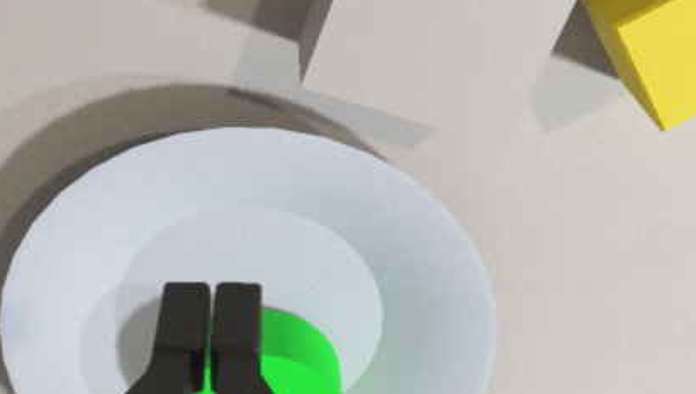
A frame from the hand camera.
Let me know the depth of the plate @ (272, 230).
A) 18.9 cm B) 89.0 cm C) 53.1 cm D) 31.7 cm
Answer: D) 31.7 cm
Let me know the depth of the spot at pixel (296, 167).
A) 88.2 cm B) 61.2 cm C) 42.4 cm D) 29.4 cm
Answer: D) 29.4 cm
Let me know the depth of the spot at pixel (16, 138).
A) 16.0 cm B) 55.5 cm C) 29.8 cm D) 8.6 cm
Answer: C) 29.8 cm
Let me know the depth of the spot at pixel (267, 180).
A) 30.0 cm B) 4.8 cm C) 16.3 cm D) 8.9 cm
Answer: A) 30.0 cm
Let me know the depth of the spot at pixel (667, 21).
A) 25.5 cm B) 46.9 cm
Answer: A) 25.5 cm
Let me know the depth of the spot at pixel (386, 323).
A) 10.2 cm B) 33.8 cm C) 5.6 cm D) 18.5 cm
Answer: B) 33.8 cm
